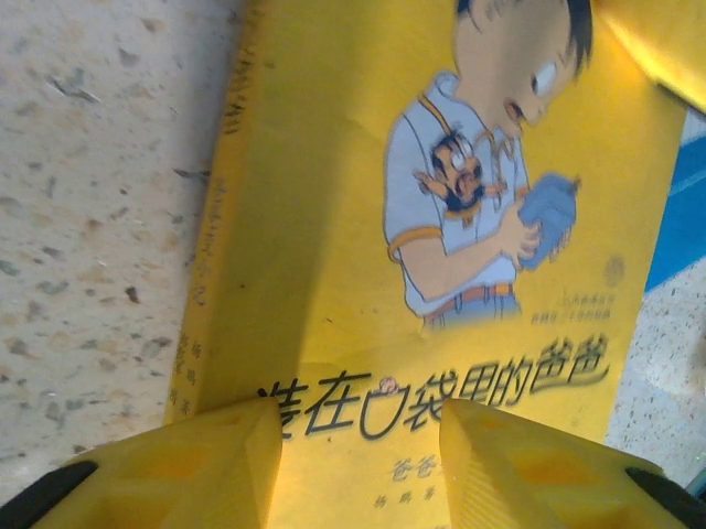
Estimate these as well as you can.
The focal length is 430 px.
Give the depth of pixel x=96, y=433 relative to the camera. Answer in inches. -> 3.3 in
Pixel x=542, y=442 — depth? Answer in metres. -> 0.070 m
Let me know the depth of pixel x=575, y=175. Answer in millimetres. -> 122 mm
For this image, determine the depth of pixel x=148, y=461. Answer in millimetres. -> 66 mm
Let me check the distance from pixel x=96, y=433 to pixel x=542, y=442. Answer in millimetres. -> 84 mm
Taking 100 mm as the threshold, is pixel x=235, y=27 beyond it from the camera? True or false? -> False
